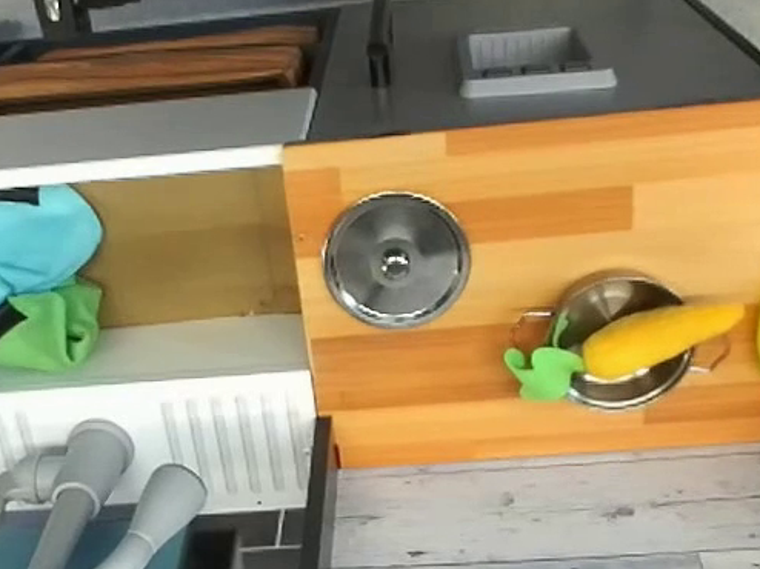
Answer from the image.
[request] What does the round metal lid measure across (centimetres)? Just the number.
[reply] 9.7
